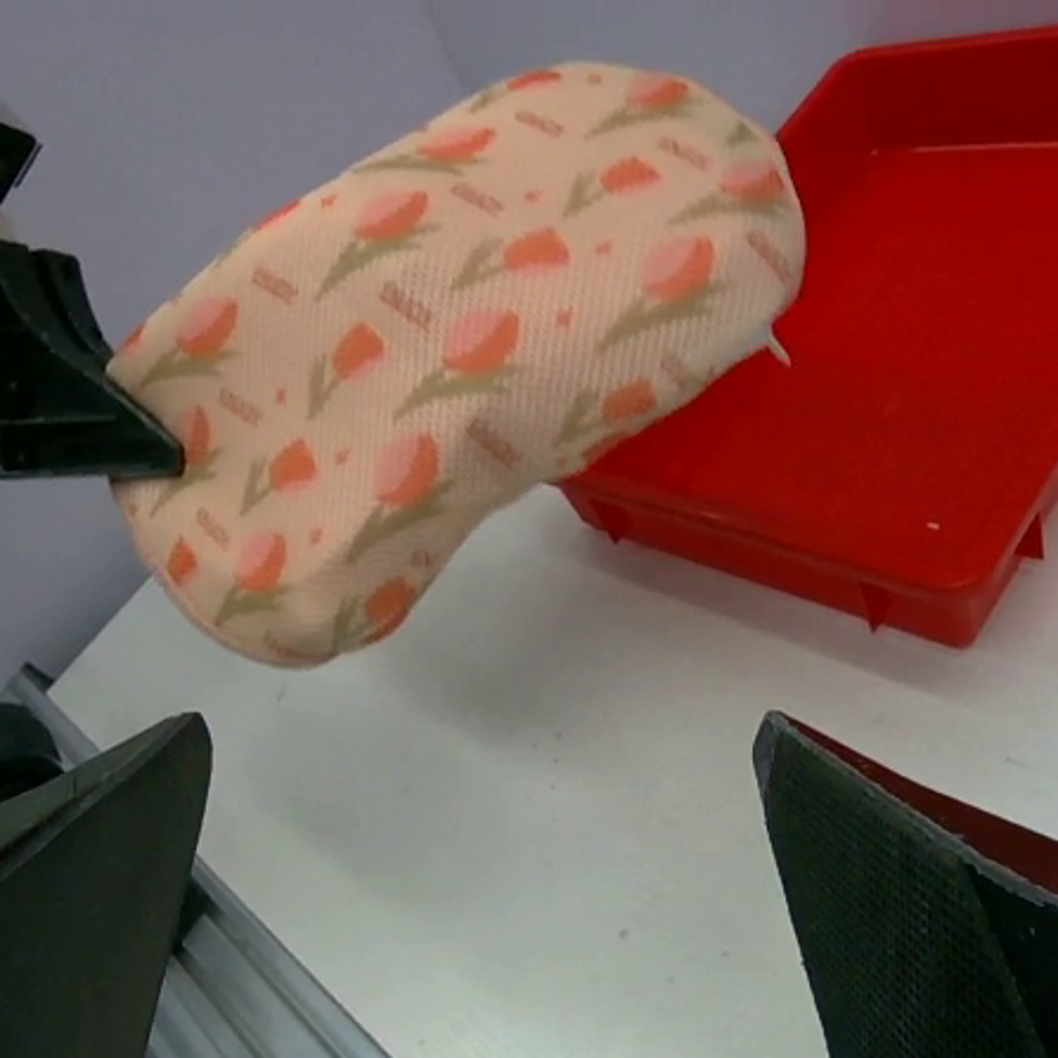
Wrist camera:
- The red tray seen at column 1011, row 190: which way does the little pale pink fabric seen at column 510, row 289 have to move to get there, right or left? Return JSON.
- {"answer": "right"}
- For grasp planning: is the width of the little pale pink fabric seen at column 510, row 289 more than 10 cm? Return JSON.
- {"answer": true}
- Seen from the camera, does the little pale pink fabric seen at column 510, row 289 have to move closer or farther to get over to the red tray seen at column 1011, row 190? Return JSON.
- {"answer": "farther"}
